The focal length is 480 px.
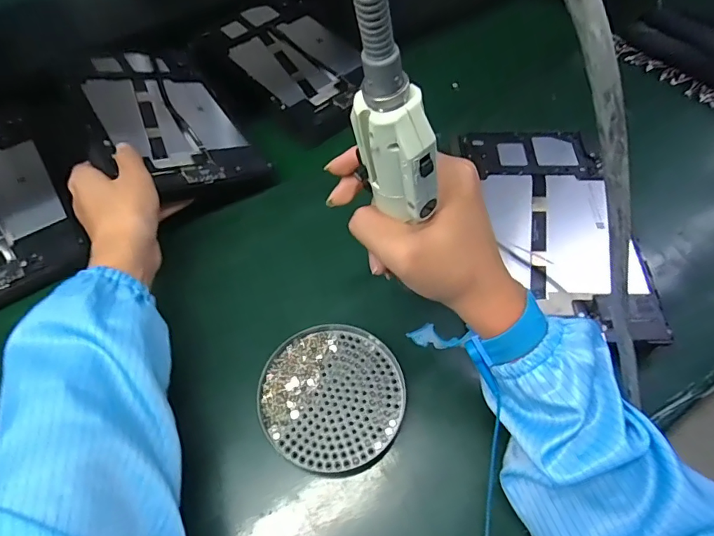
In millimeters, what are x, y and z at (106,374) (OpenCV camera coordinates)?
(-157, 67, 301)

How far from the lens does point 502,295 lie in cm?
29.1

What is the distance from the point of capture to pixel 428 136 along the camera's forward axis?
0.219m

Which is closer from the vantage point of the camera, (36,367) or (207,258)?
(36,367)

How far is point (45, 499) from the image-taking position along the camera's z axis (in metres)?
0.239

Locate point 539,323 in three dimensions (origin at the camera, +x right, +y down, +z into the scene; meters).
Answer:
(0.113, 0.035, 0.298)

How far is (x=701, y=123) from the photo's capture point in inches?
22.38

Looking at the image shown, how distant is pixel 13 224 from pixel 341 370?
37.1 centimetres

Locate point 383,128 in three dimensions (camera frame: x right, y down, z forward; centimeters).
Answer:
(1.2, -6.2, 21.2)

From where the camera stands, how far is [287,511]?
1.157 feet

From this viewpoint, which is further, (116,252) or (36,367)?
(116,252)

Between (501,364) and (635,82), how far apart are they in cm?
49.9

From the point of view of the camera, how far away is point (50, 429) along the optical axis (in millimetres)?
260

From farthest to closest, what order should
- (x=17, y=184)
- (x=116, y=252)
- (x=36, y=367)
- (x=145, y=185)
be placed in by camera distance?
1. (x=17, y=184)
2. (x=145, y=185)
3. (x=116, y=252)
4. (x=36, y=367)

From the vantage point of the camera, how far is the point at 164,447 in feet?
0.996

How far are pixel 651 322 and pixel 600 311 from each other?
0.136 ft

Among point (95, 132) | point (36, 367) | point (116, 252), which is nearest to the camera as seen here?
point (36, 367)

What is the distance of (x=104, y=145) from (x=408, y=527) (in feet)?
1.364

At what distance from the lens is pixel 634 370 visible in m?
0.390

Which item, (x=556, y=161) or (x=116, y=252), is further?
(x=556, y=161)

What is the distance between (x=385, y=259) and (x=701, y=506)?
0.222 metres

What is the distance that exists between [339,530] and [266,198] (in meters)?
0.315

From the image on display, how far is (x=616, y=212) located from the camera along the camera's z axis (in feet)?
0.611
